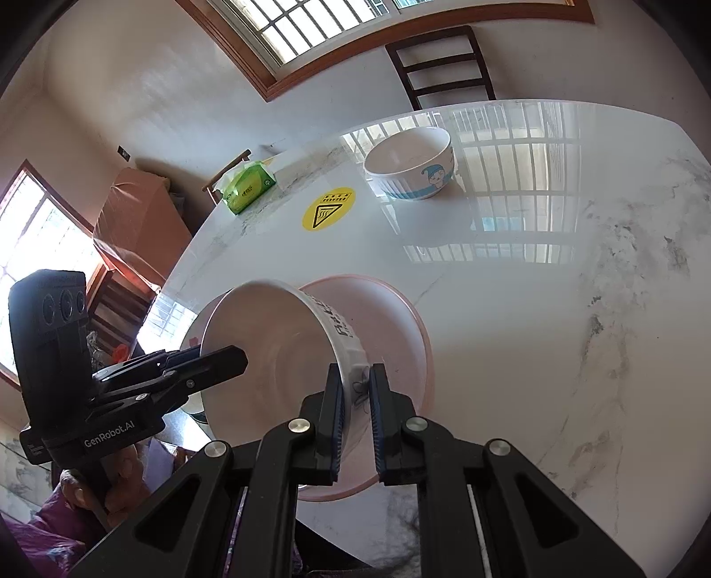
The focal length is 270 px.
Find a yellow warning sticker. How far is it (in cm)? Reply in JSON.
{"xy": [329, 207], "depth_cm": 42.2}
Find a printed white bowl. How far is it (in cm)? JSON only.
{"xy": [413, 153], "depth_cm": 33.8}
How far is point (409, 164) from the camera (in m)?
0.346
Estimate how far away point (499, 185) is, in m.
0.276
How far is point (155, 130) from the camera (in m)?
1.417
